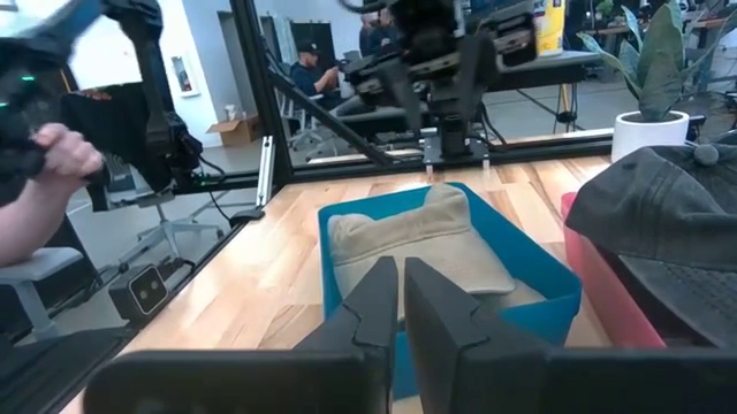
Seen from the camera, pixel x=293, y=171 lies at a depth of 32.5 inches.
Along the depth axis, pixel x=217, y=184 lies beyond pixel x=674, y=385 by 32.1 inches.
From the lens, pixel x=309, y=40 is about 138.2 inches away.
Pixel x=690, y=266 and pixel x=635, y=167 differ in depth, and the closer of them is pixel x=690, y=266.
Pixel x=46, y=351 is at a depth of 16.5 inches.
